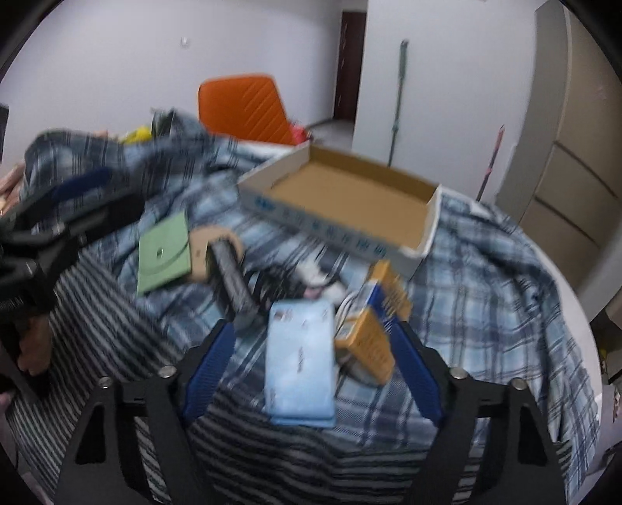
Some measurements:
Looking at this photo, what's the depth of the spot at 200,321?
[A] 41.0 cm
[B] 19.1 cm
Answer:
B
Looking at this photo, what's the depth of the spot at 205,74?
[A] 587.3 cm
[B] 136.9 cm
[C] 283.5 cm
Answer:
B
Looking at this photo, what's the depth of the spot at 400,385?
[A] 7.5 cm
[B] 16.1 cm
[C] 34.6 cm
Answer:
B
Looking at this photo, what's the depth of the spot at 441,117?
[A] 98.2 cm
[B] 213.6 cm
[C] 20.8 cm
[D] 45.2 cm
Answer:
A
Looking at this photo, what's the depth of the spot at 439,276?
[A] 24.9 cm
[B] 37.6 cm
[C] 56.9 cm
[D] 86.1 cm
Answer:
A
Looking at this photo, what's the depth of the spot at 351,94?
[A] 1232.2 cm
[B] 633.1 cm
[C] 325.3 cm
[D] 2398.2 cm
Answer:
C
